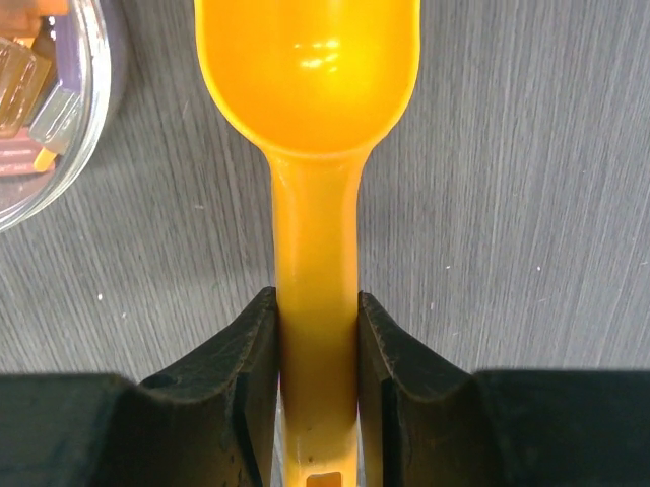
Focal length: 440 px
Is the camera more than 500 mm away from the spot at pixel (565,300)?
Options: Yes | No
No
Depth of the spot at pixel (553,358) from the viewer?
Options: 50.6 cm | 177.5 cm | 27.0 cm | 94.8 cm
27.0 cm
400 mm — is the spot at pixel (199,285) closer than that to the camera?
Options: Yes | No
Yes
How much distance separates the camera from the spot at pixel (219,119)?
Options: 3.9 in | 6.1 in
6.1 in
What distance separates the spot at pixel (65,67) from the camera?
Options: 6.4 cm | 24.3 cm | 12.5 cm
12.5 cm
